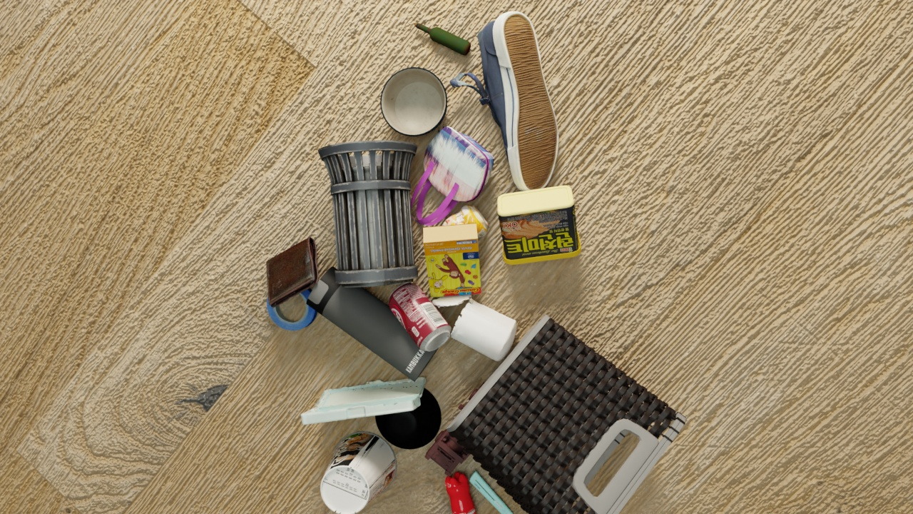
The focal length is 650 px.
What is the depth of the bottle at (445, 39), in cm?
113.8
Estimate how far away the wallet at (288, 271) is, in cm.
116.5
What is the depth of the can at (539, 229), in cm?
109.1
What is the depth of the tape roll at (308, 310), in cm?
121.0
